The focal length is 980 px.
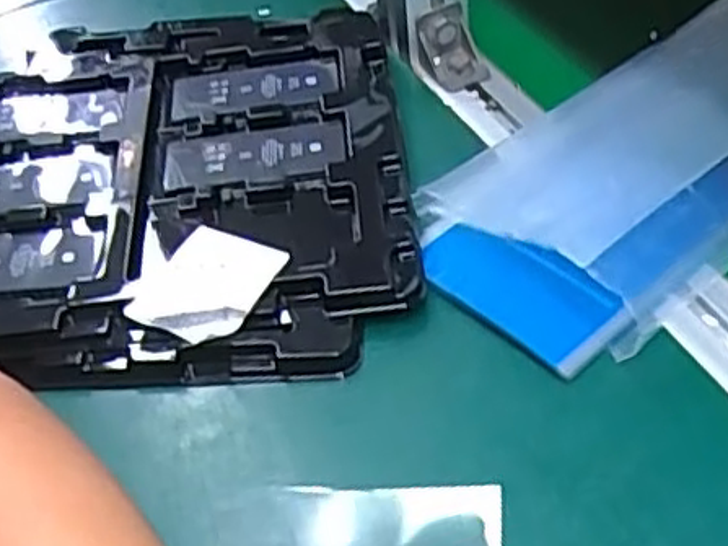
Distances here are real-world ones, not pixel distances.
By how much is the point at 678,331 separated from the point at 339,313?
0.14 metres

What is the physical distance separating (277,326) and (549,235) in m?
0.12

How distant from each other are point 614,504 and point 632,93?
210mm

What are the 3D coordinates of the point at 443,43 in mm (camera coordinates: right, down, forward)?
(45, -130, 549)

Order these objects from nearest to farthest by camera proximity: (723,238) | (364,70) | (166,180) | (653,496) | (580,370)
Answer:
(653,496)
(580,370)
(723,238)
(166,180)
(364,70)

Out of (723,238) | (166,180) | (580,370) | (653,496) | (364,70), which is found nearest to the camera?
(653,496)

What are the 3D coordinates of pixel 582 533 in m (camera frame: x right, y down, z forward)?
(0.079, 0.094, 0.355)

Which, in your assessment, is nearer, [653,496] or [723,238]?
[653,496]

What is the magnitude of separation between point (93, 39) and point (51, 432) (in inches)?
12.84

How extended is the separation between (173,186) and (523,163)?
0.18m

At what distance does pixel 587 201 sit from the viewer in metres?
0.41

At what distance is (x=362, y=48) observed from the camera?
0.56m

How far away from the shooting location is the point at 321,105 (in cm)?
51.4

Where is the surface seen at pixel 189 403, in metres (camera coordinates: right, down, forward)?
(-0.074, 0.055, 0.415)

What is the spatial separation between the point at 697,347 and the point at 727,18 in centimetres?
19.8

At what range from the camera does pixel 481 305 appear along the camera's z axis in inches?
16.70

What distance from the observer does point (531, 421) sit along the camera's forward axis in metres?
0.39

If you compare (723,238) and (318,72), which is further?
(318,72)

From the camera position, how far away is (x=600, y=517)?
359 mm

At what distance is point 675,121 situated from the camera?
441 millimetres

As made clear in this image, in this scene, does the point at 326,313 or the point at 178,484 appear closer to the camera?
the point at 178,484

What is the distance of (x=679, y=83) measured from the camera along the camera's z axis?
467 mm

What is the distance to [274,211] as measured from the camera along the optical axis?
48.1 cm
